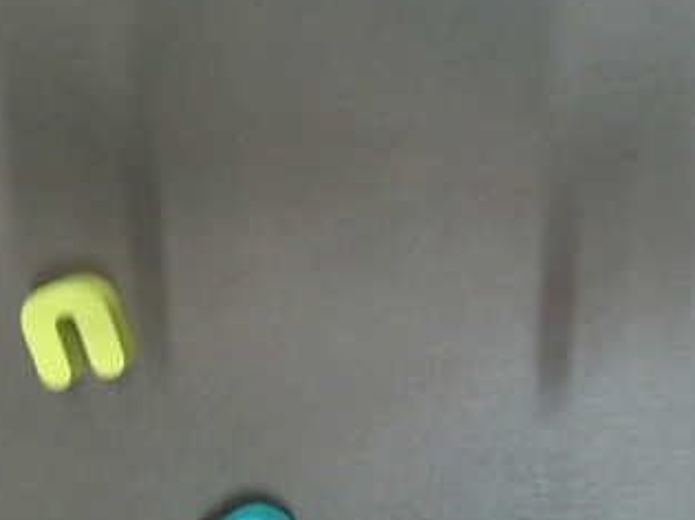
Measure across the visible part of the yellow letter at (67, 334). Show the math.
Real size ≈ 2.4 cm
Edge pixels: (30, 347), (124, 316)
Size in the image = √((124 − 30)² + (347 − 316)²) = 99 px
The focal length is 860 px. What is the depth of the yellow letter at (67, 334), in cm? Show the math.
Depth = focal length × real size / size in the image = 860 × 2.4 / 99 = 20.8 cm
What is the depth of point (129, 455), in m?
0.220
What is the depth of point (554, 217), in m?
0.191
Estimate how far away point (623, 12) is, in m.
0.178
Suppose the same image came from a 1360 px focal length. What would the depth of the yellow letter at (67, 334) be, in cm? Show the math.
Depth = focal length × real size / size in the image = 1360 × 2.4 / 99 = 33.0 cm
